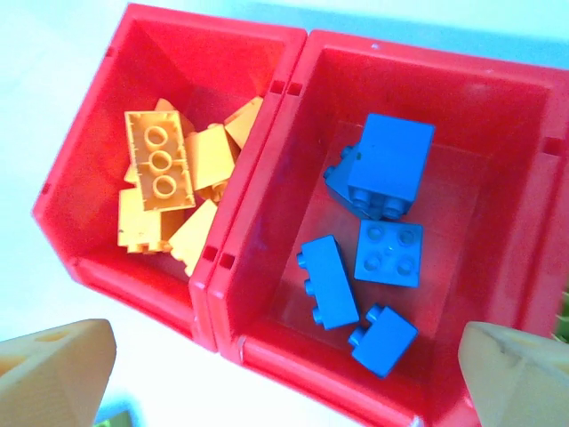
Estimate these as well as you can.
Prompt: After exchanging the two side halves of this picture, would the right half contain the part of the red plastic tray at pixel (x=491, y=208)?
Response: No.

Prompt: With col = int(2 * x / width), which index would the yellow plastic brick at pixel (x=156, y=147) get, column 0 or column 1?
Response: Column 0.

Prompt: Would the red plastic tray at pixel (x=491, y=208) sit on the left once the photo is rotated through 180 degrees?
Response: Yes.

